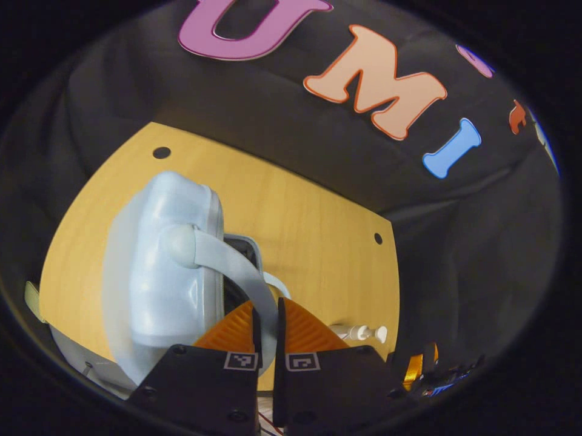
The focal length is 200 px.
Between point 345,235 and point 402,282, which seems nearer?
point 345,235

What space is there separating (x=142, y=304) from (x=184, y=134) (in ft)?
2.05

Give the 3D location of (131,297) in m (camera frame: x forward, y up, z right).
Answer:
(0.079, -0.056, -0.096)

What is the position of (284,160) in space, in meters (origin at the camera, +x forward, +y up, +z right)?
(0.590, 0.208, -0.020)

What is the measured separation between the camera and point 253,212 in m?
0.51

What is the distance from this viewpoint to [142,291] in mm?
82

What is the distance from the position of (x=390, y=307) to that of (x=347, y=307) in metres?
0.26

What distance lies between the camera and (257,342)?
76 mm

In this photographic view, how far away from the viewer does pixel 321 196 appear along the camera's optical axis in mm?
680

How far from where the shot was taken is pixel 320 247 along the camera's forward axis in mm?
564

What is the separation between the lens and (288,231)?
535 millimetres

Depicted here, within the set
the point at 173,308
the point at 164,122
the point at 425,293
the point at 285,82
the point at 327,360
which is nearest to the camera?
the point at 327,360

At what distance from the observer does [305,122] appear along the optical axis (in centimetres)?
45.2

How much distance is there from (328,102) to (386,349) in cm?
92.5

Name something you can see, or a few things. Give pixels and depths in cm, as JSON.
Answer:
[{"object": "suitcase", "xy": [159, 272], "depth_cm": 9.1}]

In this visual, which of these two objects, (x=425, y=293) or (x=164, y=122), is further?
(x=425, y=293)

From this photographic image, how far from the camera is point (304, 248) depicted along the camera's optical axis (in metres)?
0.54

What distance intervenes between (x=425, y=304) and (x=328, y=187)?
0.77 meters
